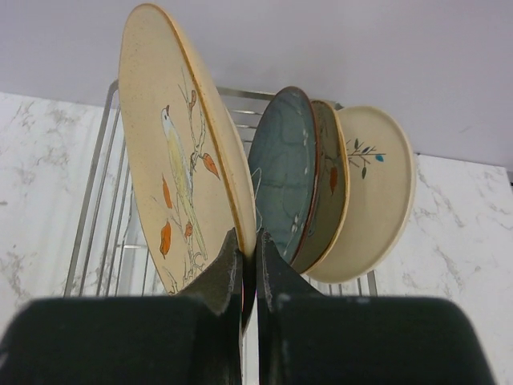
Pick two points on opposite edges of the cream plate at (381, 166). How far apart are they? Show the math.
Physical size ~ 17.4 cm
Edge pixels: (352, 278), (383, 113)
Size in the image = sqrt((383 - 352)**2 + (278 - 113)**2) = 168 px
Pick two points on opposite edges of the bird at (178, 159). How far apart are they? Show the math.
Physical size ~ 8.4 cm
Edge pixels: (167, 105), (194, 235)
Size in the image = sqrt((194 - 167)**2 + (235 - 105)**2) = 133 px
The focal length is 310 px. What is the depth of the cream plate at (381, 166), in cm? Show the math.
Distance from the camera = focal length * physical size / size in the image = 310 * 17.4 / 168 = 32.1 cm
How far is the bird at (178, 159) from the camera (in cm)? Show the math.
Distance from the camera = focal length * physical size / size in the image = 310 * 8.4 / 133 = 19.6 cm
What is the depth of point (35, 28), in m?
0.357
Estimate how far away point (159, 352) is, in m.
0.031
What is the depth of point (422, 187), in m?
0.537
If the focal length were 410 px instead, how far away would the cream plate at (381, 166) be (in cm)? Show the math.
Distance from the camera = focal length * physical size / size in the image = 410 * 17.4 / 168 = 42.5 cm
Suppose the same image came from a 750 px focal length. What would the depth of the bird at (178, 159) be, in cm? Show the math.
Distance from the camera = focal length * physical size / size in the image = 750 * 8.4 / 133 = 47.4 cm
